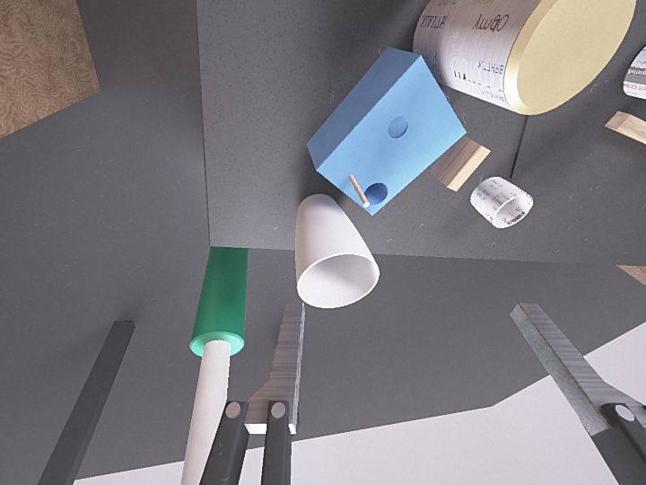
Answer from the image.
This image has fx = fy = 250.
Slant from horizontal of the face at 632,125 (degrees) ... 0
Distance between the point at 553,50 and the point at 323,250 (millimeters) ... 181
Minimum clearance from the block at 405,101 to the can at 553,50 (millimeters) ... 9
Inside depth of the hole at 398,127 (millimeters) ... 3
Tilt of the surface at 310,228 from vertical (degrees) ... 6
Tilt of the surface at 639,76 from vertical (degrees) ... 0
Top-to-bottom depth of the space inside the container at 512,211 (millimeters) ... 41
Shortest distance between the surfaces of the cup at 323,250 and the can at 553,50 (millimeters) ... 136
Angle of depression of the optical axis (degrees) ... 47
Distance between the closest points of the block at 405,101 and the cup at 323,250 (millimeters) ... 20
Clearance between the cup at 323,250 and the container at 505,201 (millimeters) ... 181
